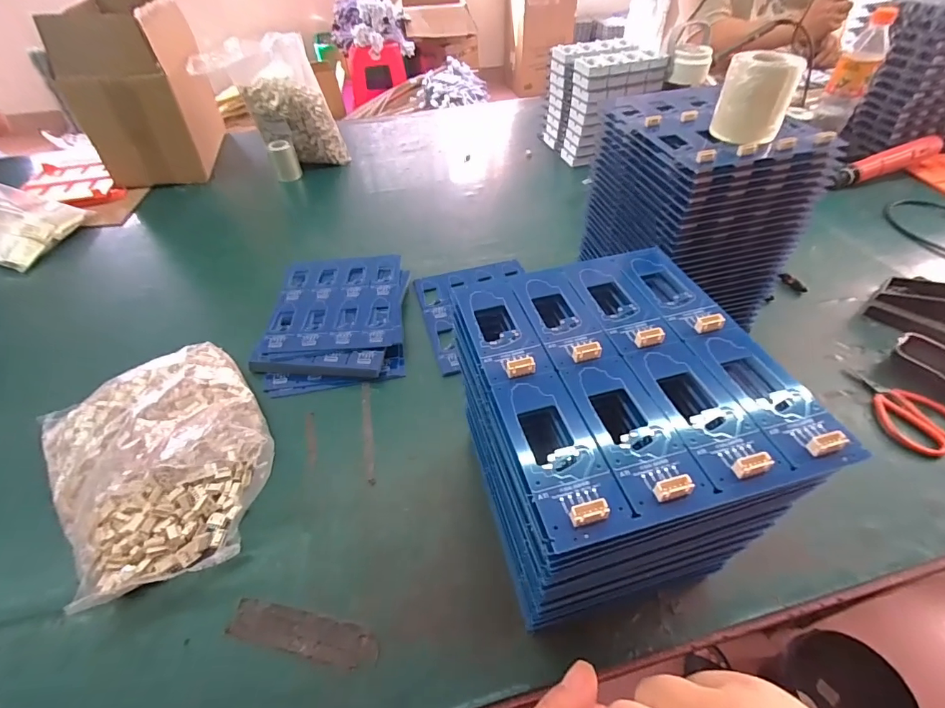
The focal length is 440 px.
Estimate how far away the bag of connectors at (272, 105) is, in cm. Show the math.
Endpoints: (266, 33), (321, 164)
Physical size ≈ 26.3 cm
Size in pixels = √((321 - 266)² + (164 - 33)²) = 142 px
Distance = focal length × physical size / size in pixels = 440 × 26.3 / 142 = 81.5 cm
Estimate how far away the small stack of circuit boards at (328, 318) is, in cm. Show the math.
Endpoints: (248, 361), (404, 361)
Physical size ≈ 20.9 cm
Size in pixels = 404 - 248 = 156 px
Distance = focal length × physical size / size in pixels = 440 × 20.9 / 156 = 58.9 cm
